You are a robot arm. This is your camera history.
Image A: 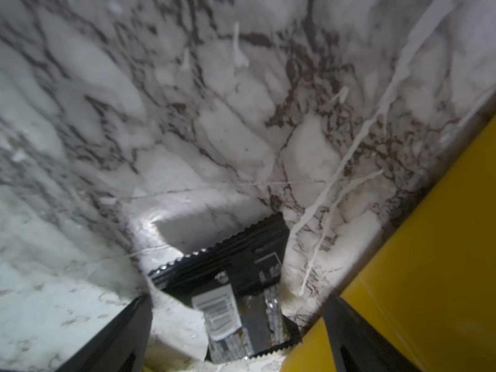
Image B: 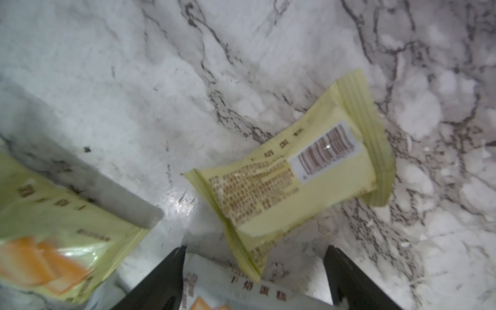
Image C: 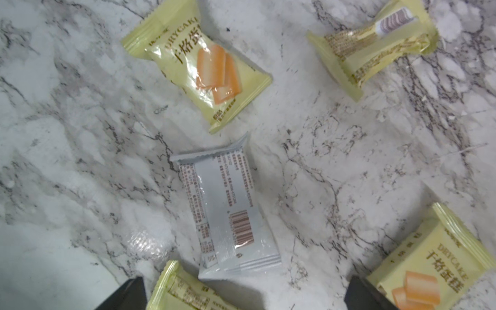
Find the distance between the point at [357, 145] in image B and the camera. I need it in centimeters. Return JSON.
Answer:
{"estimate_cm": 6.3}
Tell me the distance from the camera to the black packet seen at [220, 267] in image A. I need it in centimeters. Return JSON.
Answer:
{"estimate_cm": 7.4}
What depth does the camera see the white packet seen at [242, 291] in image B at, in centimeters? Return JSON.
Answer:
{"estimate_cm": 7.6}
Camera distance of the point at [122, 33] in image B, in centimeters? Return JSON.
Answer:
{"estimate_cm": 7.4}
